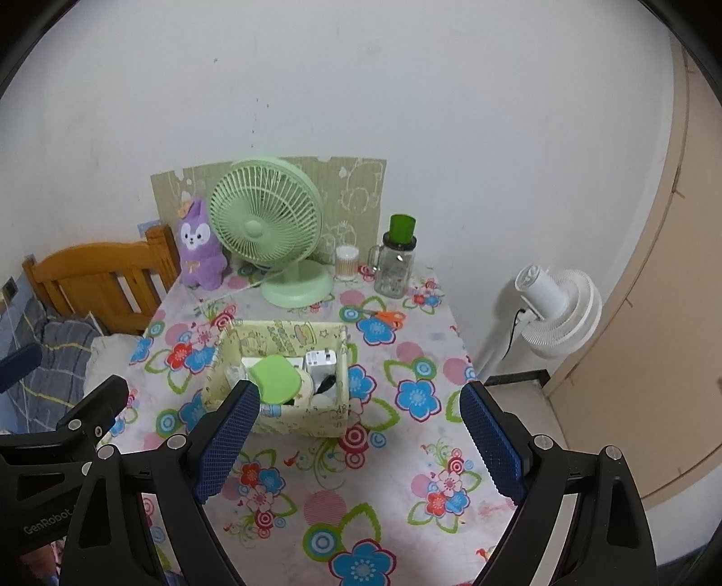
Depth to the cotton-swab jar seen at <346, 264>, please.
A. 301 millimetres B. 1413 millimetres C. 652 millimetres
C
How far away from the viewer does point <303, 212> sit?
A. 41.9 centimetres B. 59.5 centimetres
A
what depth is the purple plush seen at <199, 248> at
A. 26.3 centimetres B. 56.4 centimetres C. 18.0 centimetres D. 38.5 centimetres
B
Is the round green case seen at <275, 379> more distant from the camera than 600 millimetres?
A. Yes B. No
B
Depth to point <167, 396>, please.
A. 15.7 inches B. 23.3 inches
A
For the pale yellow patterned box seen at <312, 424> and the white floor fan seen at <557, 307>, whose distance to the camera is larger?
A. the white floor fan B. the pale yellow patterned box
A
